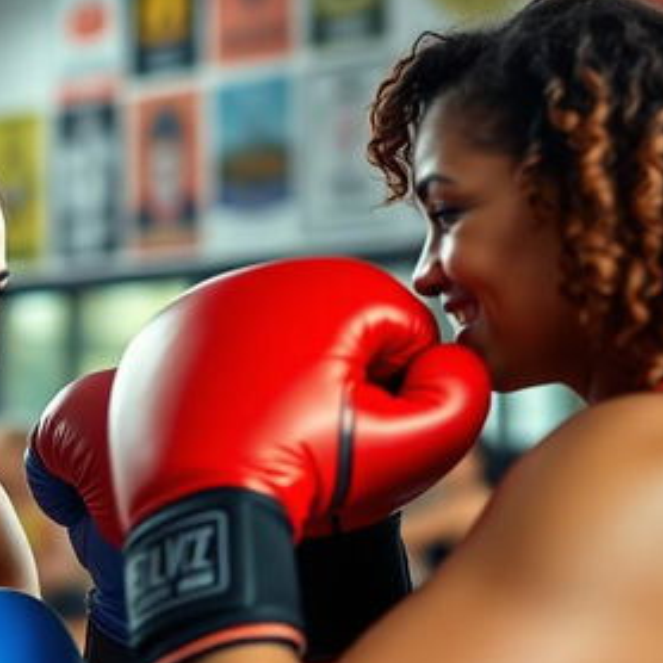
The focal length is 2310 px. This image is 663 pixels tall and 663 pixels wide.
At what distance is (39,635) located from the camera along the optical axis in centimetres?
164

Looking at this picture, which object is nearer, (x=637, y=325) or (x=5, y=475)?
(x=637, y=325)

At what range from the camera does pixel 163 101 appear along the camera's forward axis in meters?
8.62

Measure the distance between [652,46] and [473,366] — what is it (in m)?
0.23

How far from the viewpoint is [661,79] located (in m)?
1.42

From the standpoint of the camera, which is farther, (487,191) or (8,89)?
(8,89)

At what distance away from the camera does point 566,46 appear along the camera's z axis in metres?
1.44

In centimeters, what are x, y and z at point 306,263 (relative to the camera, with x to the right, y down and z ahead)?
(-2, -4, 151)

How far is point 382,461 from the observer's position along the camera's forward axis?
1.42m

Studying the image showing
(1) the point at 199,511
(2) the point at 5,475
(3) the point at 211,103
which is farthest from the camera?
(3) the point at 211,103

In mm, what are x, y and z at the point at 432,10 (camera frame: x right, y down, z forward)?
(332, -1053, 7630)

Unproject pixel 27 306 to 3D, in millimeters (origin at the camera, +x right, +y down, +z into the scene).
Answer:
(-1216, -101, 9183)

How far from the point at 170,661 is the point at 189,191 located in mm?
7247

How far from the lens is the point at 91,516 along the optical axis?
1.75m

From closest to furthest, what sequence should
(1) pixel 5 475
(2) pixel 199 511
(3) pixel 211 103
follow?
(2) pixel 199 511 → (1) pixel 5 475 → (3) pixel 211 103

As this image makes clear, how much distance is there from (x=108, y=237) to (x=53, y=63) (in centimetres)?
78

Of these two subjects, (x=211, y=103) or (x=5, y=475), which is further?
(x=211, y=103)

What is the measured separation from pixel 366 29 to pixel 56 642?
6327mm

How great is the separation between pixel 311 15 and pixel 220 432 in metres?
6.77

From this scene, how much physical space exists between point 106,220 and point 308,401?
7.53 metres

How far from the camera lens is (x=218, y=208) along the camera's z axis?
8371mm

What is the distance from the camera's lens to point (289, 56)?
319 inches

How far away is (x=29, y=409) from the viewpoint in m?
9.04
